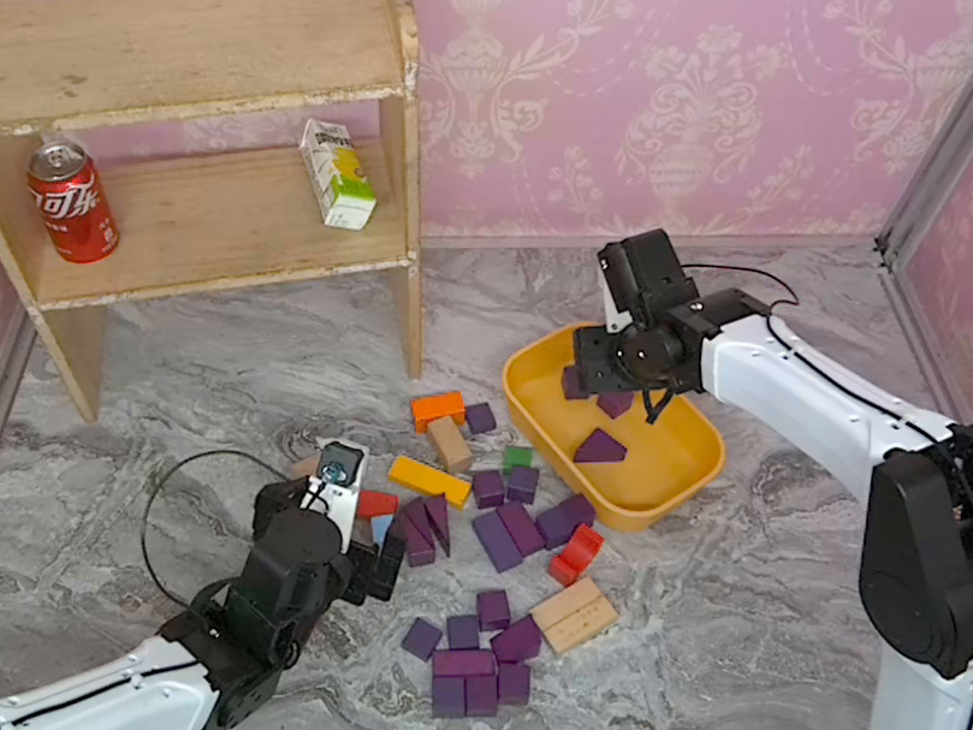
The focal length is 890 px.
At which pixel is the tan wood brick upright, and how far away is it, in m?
(455, 453), 0.993 m
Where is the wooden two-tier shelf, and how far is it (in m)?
(190, 223), 0.959 m
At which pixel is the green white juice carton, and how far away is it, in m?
(337, 172), 0.924 m
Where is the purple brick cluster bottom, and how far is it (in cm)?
(480, 670), 85.6 cm
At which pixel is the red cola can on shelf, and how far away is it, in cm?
(65, 190), 83.9 cm
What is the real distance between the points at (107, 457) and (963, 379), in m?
1.057
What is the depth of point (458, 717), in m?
0.834
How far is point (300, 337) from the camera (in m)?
1.133
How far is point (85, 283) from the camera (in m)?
0.906
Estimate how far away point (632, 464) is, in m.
1.015
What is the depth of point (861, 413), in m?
0.563
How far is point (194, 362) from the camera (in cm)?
110.8
